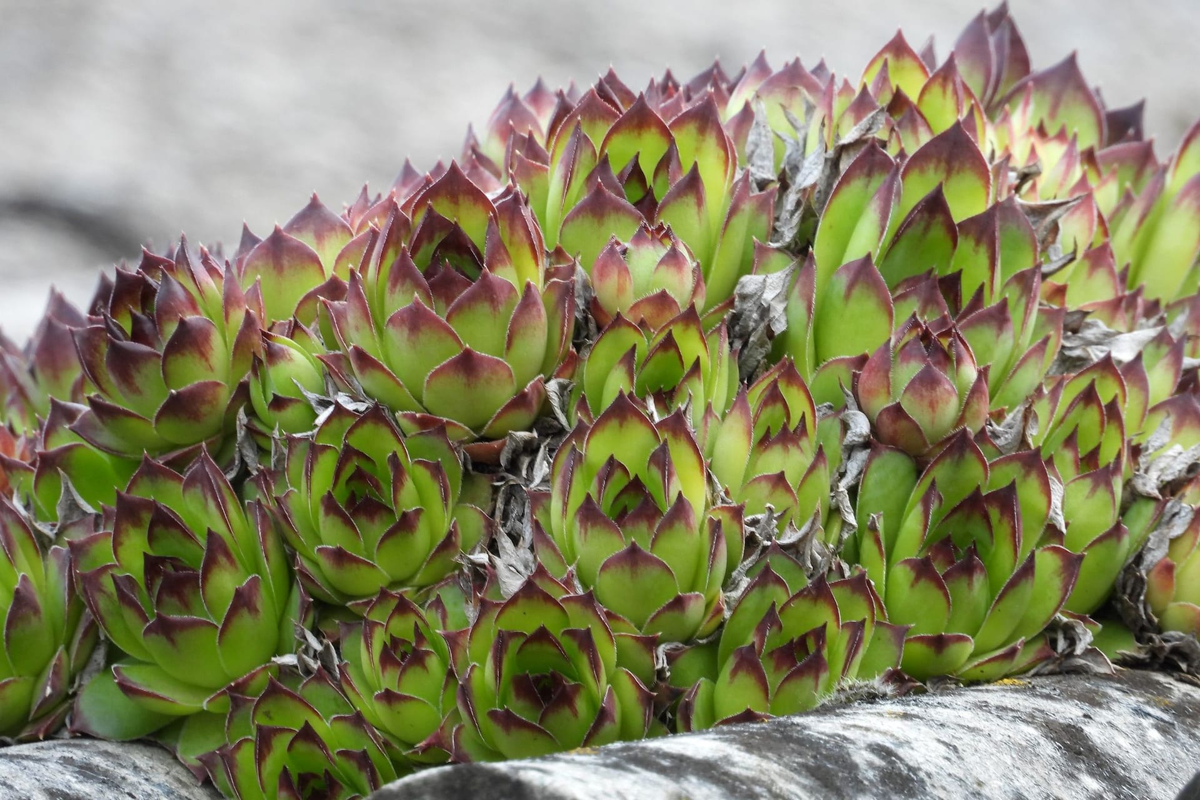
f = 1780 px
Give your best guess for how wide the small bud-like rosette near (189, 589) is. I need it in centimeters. 4.0
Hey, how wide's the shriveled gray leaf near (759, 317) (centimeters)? 1.0
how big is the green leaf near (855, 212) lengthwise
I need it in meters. 0.027
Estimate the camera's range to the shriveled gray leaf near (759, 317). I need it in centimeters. 30.9
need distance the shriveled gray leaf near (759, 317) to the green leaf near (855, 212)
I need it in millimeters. 26
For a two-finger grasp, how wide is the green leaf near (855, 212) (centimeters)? 1.1
